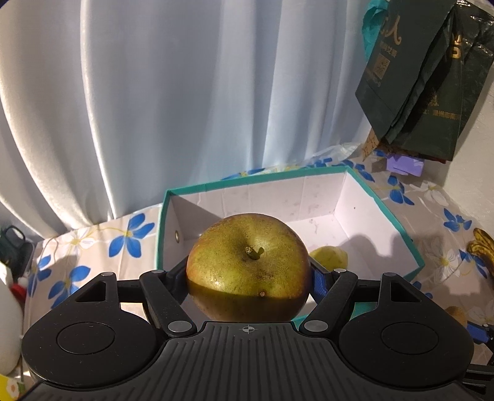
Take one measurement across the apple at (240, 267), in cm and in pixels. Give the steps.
True span ≈ 6.2 cm
Edge pixels: (186, 267), (310, 267)
Apparent span = 310 − 186 = 124 px
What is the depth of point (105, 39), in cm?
21.1
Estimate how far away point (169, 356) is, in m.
0.048
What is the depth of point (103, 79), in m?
0.248
